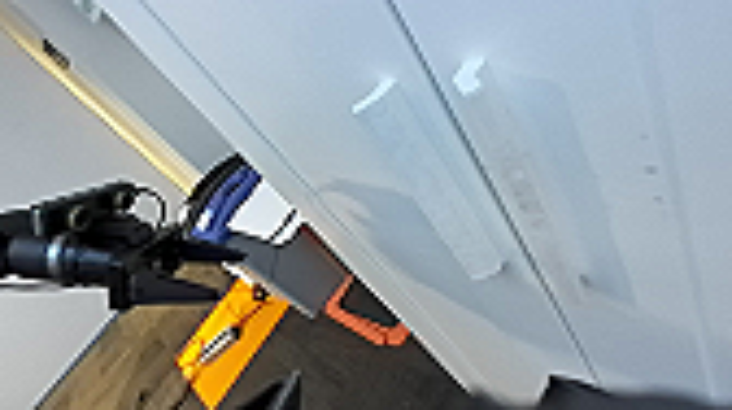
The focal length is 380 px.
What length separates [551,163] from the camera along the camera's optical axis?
8.94 inches

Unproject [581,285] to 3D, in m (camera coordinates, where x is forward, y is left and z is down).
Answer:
(0.304, -0.182, 0.062)

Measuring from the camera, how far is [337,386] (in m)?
1.417

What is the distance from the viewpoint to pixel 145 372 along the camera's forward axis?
2134mm

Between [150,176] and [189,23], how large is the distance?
1.913 metres

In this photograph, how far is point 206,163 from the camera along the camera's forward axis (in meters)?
1.751

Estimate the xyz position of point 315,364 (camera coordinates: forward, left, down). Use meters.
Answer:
(1.539, 0.161, 0.631)

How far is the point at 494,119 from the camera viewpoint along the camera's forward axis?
209 millimetres

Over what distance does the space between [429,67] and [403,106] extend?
3.6cm

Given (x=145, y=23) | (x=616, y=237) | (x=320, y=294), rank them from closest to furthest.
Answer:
1. (x=616, y=237)
2. (x=145, y=23)
3. (x=320, y=294)

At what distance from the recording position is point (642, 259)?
243 mm

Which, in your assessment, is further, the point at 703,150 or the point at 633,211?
the point at 633,211

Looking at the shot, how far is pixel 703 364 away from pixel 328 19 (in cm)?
37.0

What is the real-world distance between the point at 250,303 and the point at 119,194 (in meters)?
1.722

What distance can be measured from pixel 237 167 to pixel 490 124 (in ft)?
4.985

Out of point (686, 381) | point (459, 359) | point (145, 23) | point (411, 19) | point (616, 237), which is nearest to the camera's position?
point (411, 19)

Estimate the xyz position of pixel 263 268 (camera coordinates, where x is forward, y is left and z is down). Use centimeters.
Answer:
(147.5, 35.7, 23.2)

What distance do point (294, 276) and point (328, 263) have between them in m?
0.164

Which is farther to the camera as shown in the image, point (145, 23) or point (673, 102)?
point (145, 23)

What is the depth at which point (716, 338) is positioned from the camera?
25.5 centimetres

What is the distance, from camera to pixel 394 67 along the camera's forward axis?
0.240 metres

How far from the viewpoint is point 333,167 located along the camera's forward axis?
41.4 cm
